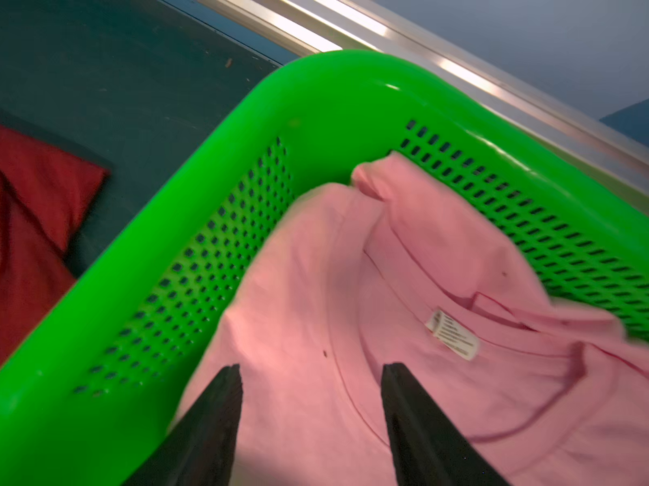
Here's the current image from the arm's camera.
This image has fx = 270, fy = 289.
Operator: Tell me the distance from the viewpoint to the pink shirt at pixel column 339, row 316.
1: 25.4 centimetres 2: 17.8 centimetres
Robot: 2
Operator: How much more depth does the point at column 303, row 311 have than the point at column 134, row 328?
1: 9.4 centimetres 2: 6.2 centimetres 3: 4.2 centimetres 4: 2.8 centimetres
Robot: 2
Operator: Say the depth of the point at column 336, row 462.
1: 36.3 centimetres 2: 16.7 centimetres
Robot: 2
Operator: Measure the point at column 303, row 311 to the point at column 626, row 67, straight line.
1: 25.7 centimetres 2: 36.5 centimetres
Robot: 1
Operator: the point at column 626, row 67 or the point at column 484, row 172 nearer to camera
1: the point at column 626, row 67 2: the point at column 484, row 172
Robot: 2
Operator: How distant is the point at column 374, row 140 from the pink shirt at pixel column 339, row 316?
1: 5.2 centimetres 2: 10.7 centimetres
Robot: 2
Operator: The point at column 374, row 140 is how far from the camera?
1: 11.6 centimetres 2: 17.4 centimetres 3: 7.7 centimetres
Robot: 2
